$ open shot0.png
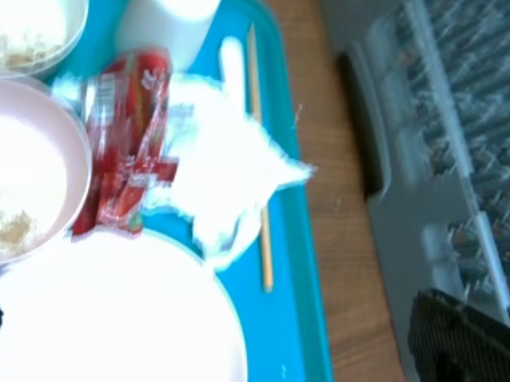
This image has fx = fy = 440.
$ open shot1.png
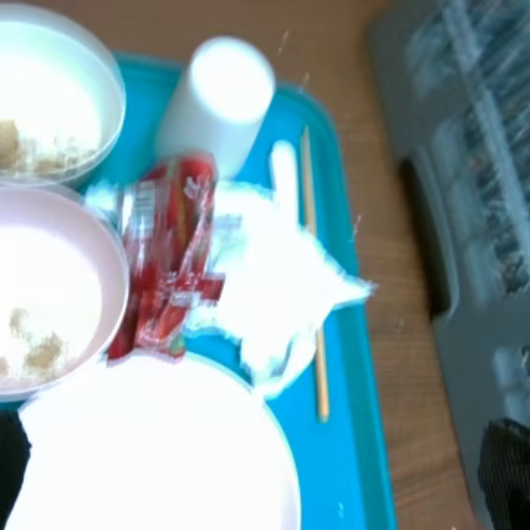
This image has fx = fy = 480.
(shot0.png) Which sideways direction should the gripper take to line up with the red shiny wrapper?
left
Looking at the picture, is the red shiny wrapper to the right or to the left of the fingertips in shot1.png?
left
